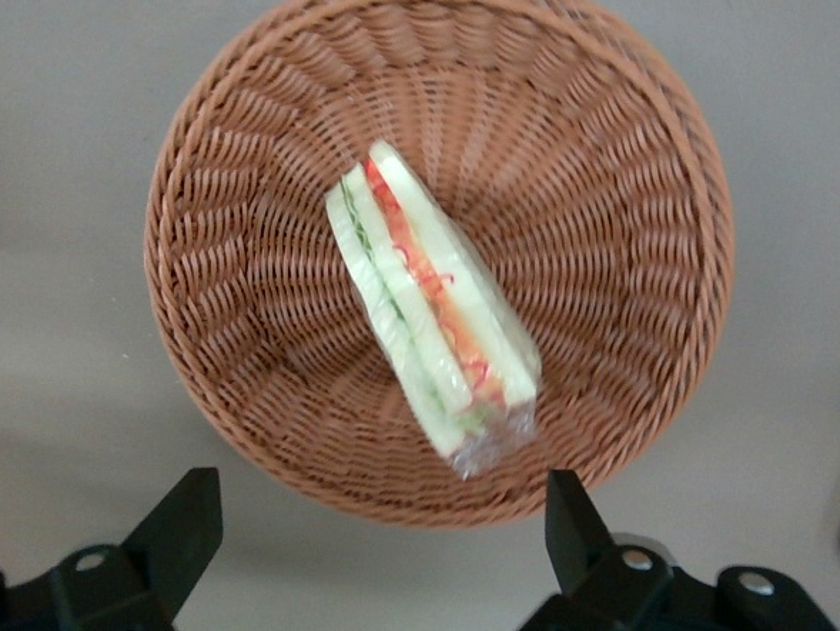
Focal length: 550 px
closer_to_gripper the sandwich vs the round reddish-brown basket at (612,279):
The sandwich
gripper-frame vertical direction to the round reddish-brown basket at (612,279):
Up
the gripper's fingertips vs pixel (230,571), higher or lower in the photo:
Higher
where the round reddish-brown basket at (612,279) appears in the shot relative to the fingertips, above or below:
Above
